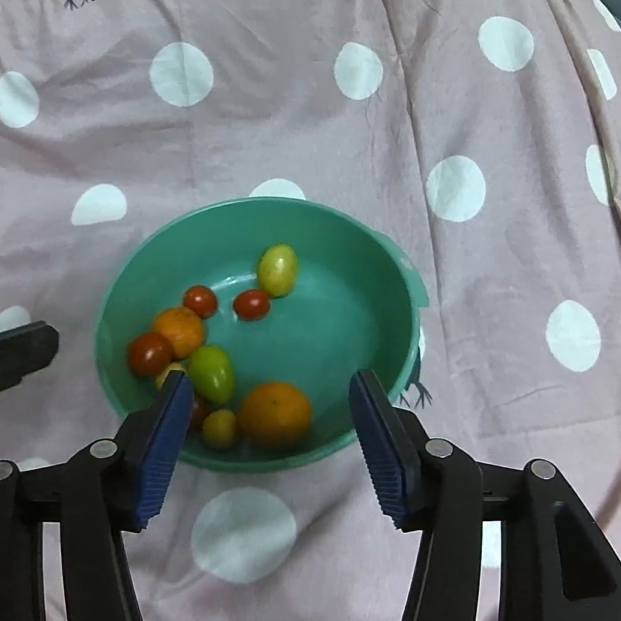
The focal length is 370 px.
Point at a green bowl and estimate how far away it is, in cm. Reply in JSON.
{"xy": [353, 243], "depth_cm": 27.1}
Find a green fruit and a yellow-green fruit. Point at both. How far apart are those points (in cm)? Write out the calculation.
Green fruit: pixel (210, 372), depth ~ 24.8 cm
Yellow-green fruit: pixel (277, 268), depth ~ 29.5 cm
Offset across the image ~ 8.7 cm
Depth offset = 29.5 - 24.8 = 4.7 cm
Total distance = sqrt(offset across the image**2 + depth offset**2) = sqrt(8.7**2 + 4.7**2) = 9.9 cm
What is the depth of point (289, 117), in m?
0.384
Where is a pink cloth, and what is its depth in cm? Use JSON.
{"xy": [456, 110], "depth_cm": 32.8}
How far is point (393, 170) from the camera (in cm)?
37.3
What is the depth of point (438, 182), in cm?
34.7
